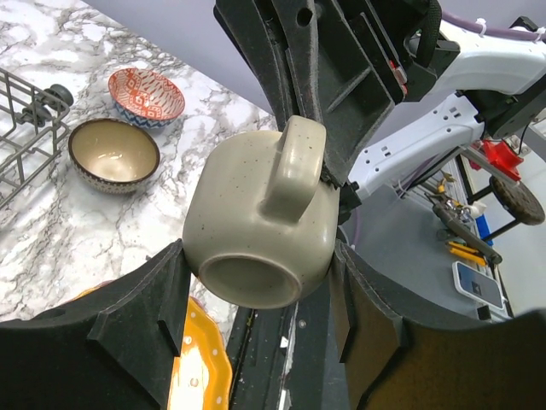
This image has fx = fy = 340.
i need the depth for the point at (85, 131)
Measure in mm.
445 millimetres
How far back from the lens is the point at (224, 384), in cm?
34.7 centimetres
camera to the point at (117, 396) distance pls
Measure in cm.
7.6 centimetres
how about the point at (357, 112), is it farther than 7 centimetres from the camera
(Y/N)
Y
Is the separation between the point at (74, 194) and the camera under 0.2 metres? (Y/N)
N
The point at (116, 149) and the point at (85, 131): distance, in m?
0.050 metres
